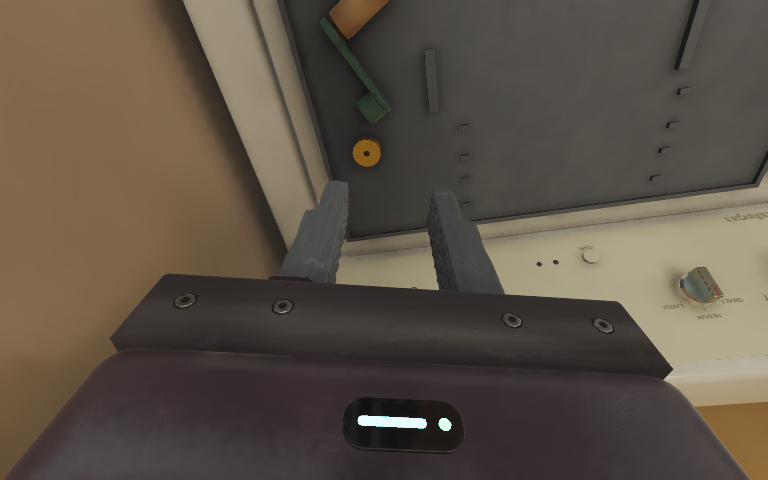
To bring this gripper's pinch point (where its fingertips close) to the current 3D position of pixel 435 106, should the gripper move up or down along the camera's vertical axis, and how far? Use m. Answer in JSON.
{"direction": "up", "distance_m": 0.119}

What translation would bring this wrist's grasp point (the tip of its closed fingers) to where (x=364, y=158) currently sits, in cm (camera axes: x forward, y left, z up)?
(20.0, 2.4, 7.2)

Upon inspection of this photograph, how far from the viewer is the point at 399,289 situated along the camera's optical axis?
78 mm

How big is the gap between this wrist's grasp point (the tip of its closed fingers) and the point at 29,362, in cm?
21.7

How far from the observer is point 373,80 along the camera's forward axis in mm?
332

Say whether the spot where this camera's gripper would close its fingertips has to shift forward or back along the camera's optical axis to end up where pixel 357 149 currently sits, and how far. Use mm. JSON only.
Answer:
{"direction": "forward", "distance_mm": 194}

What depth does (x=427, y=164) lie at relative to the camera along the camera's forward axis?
1.254 feet

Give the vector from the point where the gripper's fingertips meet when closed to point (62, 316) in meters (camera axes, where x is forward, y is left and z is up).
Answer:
(0.037, 0.199, -0.065)

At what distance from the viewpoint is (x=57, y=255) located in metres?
0.202

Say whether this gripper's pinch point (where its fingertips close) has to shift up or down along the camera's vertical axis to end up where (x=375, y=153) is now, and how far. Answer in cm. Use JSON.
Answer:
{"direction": "up", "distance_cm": 7.6}

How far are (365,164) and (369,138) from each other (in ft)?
0.094

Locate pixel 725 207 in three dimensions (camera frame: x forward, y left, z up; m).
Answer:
(0.415, -0.433, 0.041)

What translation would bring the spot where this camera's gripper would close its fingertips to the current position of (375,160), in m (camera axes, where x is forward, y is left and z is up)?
(0.201, 0.012, 0.070)

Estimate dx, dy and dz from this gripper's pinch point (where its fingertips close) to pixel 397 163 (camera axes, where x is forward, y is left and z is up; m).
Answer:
(0.219, -0.013, 0.071)

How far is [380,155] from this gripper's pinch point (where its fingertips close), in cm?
22.8

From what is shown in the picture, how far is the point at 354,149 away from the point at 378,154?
27mm

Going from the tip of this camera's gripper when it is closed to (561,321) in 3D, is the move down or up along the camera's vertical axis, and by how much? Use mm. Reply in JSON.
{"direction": "down", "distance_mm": 37}

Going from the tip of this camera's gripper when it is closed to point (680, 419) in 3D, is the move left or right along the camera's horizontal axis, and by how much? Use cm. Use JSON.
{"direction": "right", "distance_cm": 4.8}

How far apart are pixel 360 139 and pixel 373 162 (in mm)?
28

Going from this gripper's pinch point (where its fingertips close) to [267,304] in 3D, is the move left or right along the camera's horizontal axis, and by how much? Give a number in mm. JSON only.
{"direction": "left", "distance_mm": 28}
